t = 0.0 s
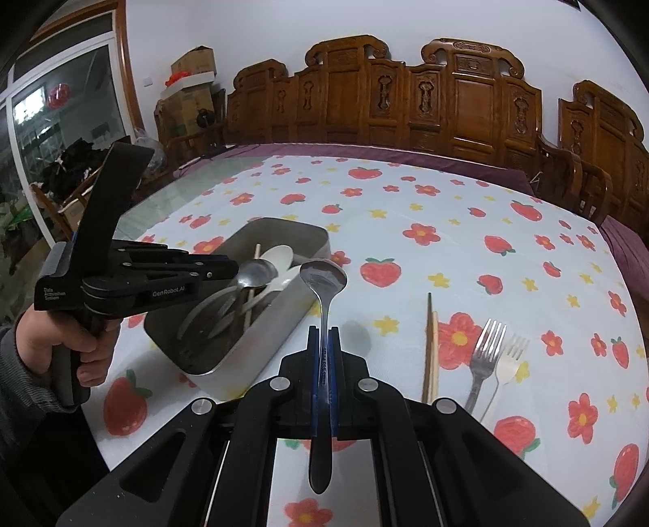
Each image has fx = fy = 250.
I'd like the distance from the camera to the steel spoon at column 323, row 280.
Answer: Approx. 5.9 inches.
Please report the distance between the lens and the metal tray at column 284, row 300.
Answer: Approx. 8.6 inches.
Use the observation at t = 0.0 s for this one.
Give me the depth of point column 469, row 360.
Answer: Approx. 7.7 inches.
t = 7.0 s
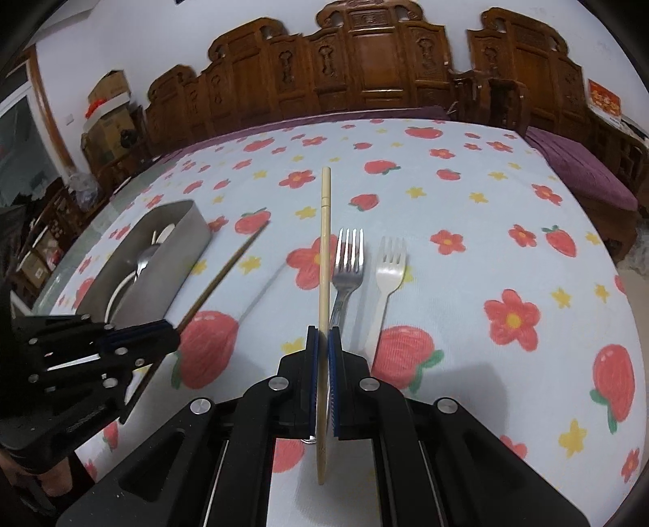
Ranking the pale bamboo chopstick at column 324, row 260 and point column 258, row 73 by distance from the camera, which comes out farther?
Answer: Point column 258, row 73.
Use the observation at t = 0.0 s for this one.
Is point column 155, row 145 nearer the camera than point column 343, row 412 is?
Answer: No.
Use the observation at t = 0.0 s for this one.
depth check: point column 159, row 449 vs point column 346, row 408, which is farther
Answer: Point column 346, row 408.
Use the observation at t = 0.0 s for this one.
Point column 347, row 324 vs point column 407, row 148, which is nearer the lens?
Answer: Point column 347, row 324.
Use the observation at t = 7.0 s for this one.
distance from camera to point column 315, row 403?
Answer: Approx. 2.9 inches.
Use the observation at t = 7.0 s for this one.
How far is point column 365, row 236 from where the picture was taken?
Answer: Approx. 9.7 inches.
